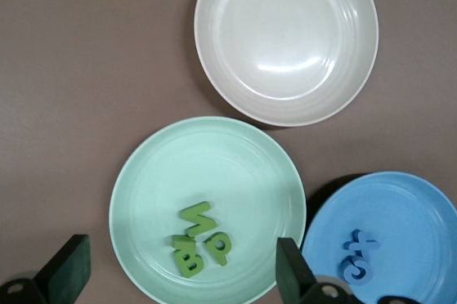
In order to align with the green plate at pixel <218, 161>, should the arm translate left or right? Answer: Right.
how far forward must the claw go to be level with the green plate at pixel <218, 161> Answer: 17.4 cm.
